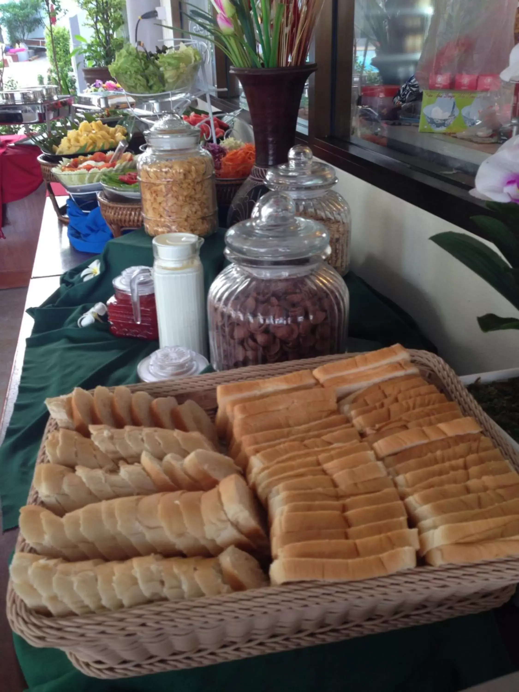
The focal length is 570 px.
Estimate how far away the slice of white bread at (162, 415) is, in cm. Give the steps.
Edge pixels: (164, 397), (164, 428)
Physical span ≈ 3.4 cm
Span in the image = 428 − 397 = 31 px
Distance from the camera = focal length × physical span ÷ span in the image = 570 × 3.4 ÷ 31 = 62.5 cm
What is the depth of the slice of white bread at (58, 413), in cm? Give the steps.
Edge pixels: (70, 394), (70, 429)
Physical span ≈ 3.7 cm
Span in the image = 429 − 394 = 35 px
Distance from the camera = focal length × physical span ÷ span in the image = 570 × 3.7 ÷ 35 = 60.3 cm
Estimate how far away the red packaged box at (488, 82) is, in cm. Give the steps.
Edge pixels: (477, 82), (499, 82)
Physical span ≈ 4.2 cm
Span in the image = 499 − 477 = 22 px
Distance from the camera = focal length × physical span ÷ span in the image = 570 × 4.2 ÷ 22 = 108.8 cm
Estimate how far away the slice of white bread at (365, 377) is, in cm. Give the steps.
Edge pixels: (325, 387), (414, 365)
Physical span ≈ 10.4 cm
Span in the image = √((414 − 325)² + (387 − 365)²) = 92 px
Distance from the camera = focal length × physical span ÷ span in the image = 570 × 10.4 ÷ 92 = 64.4 cm
